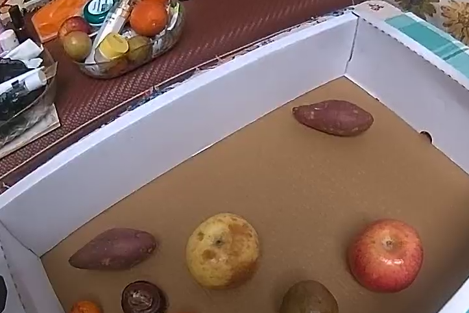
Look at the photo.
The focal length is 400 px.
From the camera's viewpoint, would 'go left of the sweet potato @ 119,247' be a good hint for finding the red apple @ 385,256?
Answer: no
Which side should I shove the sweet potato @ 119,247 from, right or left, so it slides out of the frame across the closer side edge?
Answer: right
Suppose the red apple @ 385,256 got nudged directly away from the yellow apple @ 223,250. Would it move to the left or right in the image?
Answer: right
